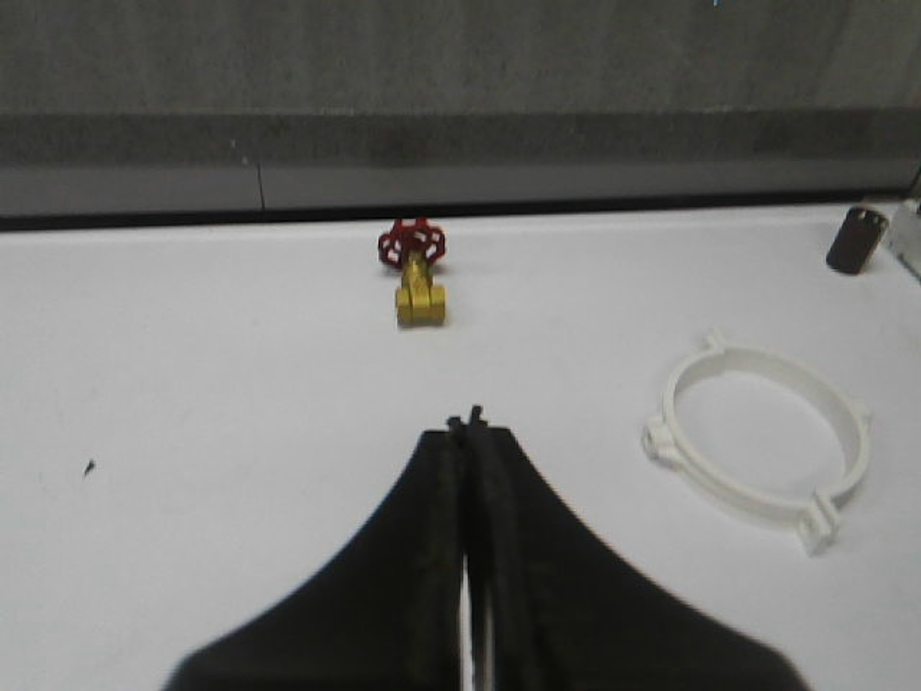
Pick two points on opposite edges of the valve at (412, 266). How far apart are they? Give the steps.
Physical span ≈ 7.7 cm
Endpoints: (412, 220), (412, 324)
Apparent span = 324 - 220 = 104 px
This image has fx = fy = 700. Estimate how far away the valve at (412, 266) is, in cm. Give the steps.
Distance = focal length · physical span / apparent span = 700 · 7.7 / 104 = 51.8 cm
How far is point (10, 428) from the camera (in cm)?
41.6
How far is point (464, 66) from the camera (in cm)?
52.3
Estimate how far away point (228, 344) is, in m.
0.479
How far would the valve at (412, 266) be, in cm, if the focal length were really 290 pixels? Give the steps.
Distance = focal length · physical span / apparent span = 290 · 7.7 / 104 = 21.5 cm
